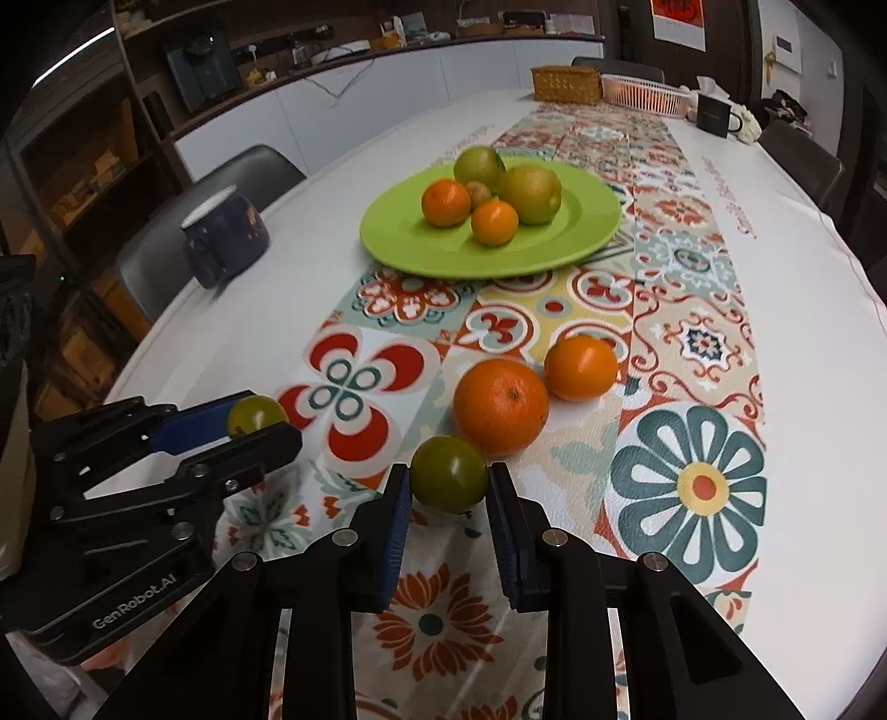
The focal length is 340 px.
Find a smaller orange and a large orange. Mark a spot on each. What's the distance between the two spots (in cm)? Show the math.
Smaller orange: pixel (580, 363), depth ≈ 14.3 cm
Large orange: pixel (500, 401), depth ≈ 13.2 cm
Difference in the image plane ≈ 4.1 cm
Depth difference = 14.3 − 13.2 = 1.1 cm
Straight-line distance = √(difference in the image plane² + depth difference²) = √(4.1² + 1.1²) = 4.2 cm
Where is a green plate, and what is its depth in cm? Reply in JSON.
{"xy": [395, 234], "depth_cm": 26.1}
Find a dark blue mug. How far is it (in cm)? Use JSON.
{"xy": [226, 234], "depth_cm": 27.3}
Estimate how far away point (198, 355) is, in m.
0.25
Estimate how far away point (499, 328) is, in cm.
19.6
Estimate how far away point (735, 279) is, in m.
0.19
